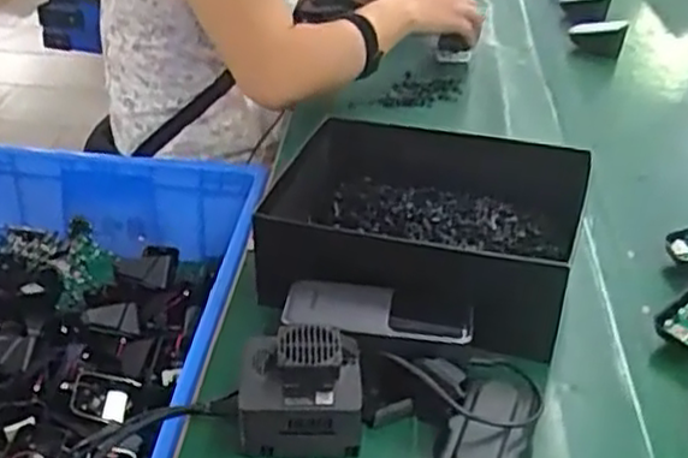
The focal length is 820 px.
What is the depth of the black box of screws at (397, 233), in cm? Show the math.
Endpoints: (256, 210), (568, 273)
Actual size ≈ 26.2 cm
Size in pixels = sqrt((568 - 256)^2 + (273 - 210)^2) = 318 px
Distance = focal length * actual size / size in pixels = 820 * 26.2 / 318 = 67.6 cm
